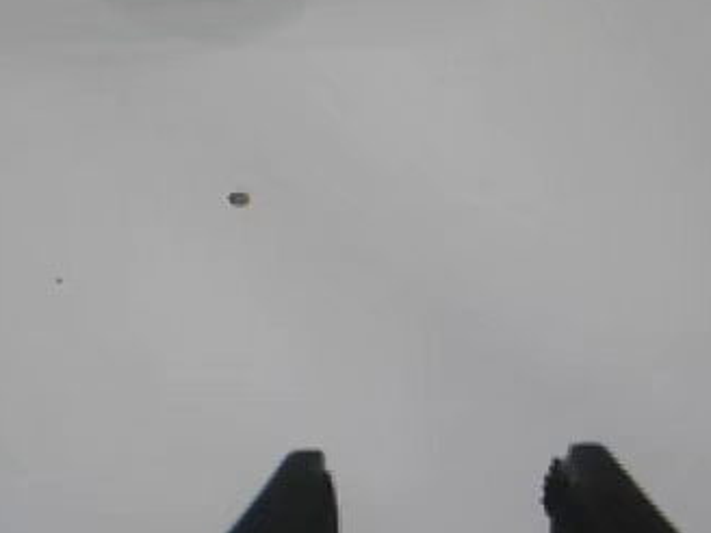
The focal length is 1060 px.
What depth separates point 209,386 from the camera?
0.367m

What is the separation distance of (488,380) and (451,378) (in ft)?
0.041

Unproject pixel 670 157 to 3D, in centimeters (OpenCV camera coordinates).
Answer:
(10.8, -3.8, 35.8)

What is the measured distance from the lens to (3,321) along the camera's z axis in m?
0.379

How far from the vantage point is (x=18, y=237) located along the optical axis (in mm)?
382

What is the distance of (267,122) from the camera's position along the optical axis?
378mm

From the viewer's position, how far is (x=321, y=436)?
36.0cm

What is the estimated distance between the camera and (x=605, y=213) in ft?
1.177

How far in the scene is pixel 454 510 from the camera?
0.351 m

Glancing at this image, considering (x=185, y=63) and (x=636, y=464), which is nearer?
(x=636, y=464)

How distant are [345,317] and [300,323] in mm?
16

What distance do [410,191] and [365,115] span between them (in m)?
0.032

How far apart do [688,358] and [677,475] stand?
39 mm

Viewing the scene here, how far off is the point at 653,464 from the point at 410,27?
0.566 feet

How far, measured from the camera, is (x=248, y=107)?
0.379 meters

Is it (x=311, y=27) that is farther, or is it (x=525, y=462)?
(x=311, y=27)

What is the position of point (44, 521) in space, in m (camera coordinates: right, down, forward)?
(-0.103, 0.085, 0.367)

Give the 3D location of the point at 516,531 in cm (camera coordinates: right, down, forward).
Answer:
(5.3, 8.7, 34.8)

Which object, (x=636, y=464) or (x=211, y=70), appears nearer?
(x=636, y=464)

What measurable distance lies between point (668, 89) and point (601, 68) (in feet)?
0.080

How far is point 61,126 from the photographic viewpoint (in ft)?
1.266
